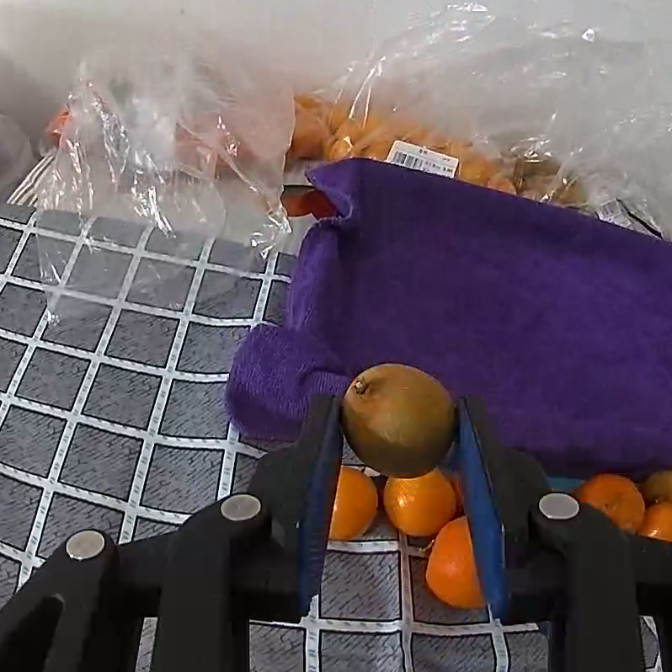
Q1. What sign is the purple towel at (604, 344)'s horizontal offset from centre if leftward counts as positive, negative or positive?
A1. negative

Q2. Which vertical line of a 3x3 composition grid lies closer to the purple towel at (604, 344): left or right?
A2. right

